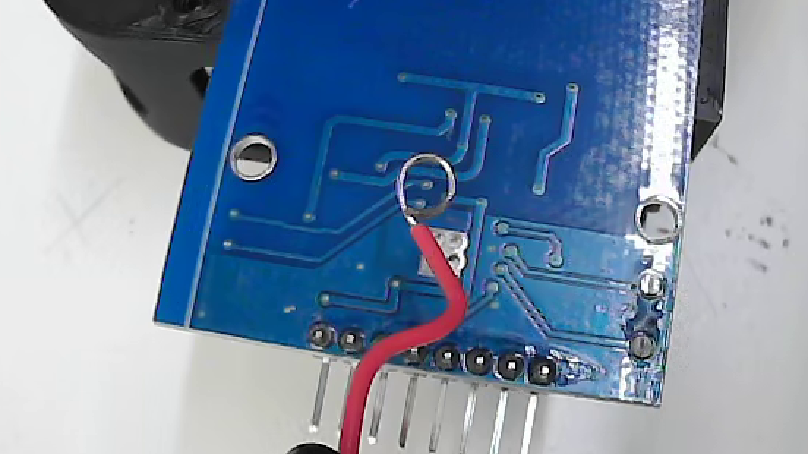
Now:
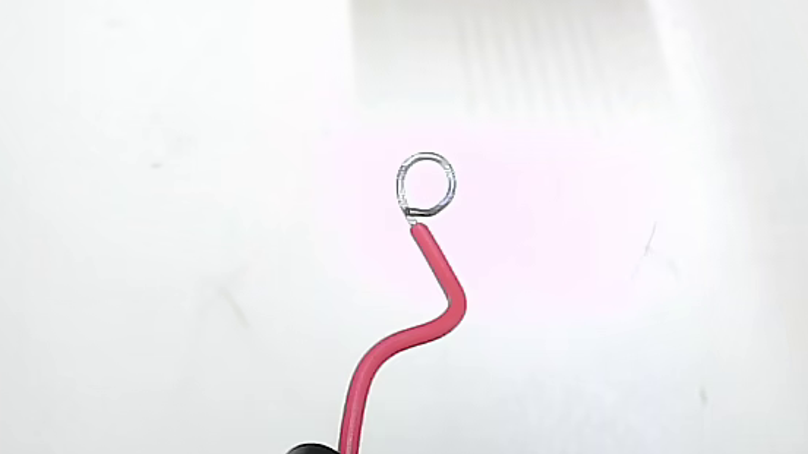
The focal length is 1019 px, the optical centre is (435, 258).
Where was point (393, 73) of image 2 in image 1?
[213, 452]
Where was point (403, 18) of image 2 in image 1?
[240, 375]
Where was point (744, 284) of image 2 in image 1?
out of view
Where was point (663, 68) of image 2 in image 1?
out of view
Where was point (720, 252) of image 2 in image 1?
out of view
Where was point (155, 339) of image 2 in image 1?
out of view
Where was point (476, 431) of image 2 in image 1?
out of view
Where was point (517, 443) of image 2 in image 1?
out of view
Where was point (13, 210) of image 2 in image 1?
out of view
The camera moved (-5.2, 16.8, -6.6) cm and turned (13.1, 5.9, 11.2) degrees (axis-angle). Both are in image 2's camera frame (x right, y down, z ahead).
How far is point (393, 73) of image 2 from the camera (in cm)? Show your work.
In image 1: (213, 452)
Lens distortion: too large to triangulate
Depth by eye ≈ 28.7 cm
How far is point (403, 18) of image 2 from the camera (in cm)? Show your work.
In image 1: (240, 375)
Lens distortion: small
Corrected for the turn = (240, 375) rotated by (-13.1, -5.9, -11.2) degrees = (167, 678)
Parallax in y = 678 − 18 = 660 px
Pixels from centre = 678 − 258 = 420 px
Depth = (focal length × move down − pixels from centre × move ahead) ÷ parallax = (1019 × 16.8 − 420 × (-6.6)) ÷ 660 = (17119.2 − (-2772)) ÷ 660 = 19891.2 ÷ 660 = 30.1 cm
